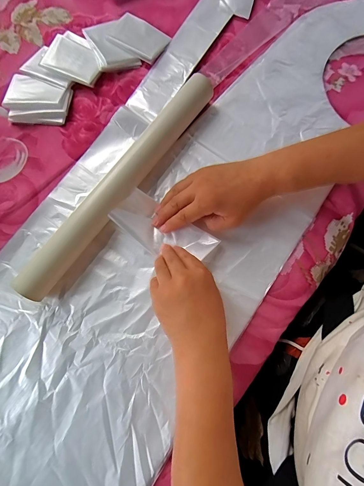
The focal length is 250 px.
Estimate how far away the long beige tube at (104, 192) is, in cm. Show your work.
Endpoints: (206, 76), (23, 296)
True span ~ 36.9 cm
Span in pixels = sqrt((206 - 23)**2 + (296 - 76)**2) = 286 px
Depth = focal length * true span / span in pixels = 250 * 36.9 / 286 = 32.3 cm
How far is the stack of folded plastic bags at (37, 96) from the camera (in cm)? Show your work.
Endpoints: (4, 95), (67, 114)
True span ~ 9.8 cm
Span in pixels = sqrt((67 - 4)**2 + (114 - 95)**2) = 66 px
Depth = focal length * true span / span in pixels = 250 * 9.8 / 66 = 37.1 cm
